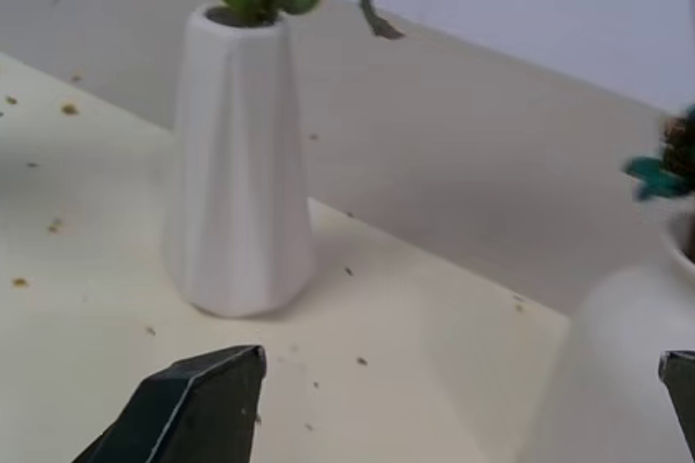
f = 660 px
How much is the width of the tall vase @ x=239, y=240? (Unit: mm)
60 mm

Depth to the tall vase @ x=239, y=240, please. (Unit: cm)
32 cm

